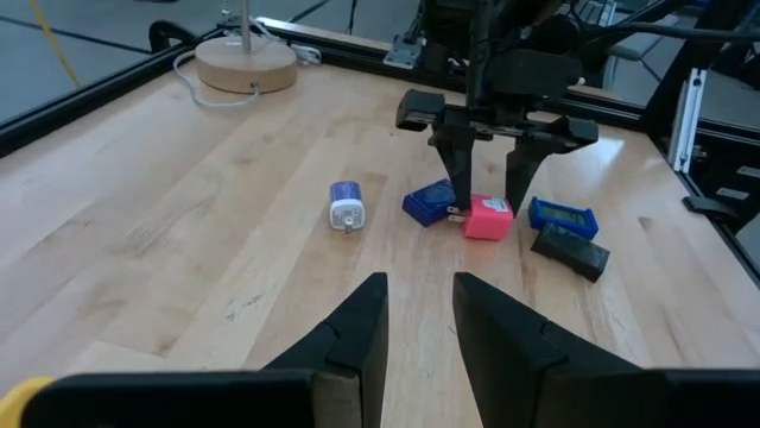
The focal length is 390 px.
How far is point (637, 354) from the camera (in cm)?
28.7
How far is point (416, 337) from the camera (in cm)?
27.3
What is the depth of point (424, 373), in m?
0.253
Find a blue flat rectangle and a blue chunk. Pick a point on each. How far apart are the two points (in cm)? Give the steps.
Blue flat rectangle: pixel (562, 214), depth ≈ 38.2 cm
Blue chunk: pixel (424, 203), depth ≈ 36.3 cm
Gap across the image ≈ 14.0 cm
Depth gap = 38.2 - 36.3 = 1.9 cm
Distance = sqrt(gap across the image^2 + depth gap^2) = sqrt(14.0^2 + 1.9^2) = 14.1 cm
